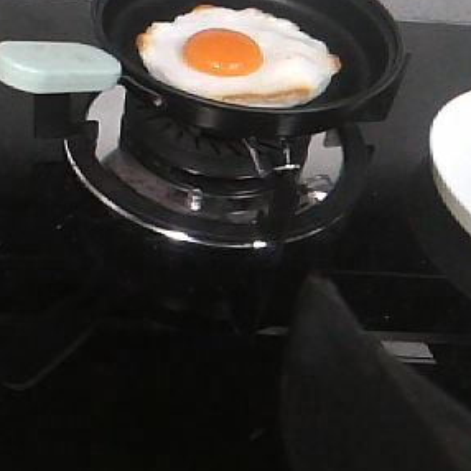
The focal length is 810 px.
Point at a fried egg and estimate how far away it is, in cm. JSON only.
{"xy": [246, 56], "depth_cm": 42.0}
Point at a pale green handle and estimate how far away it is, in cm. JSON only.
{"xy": [38, 68], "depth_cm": 32.7}
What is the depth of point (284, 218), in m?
0.41
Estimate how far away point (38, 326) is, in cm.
37.2
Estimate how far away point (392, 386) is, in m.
0.09
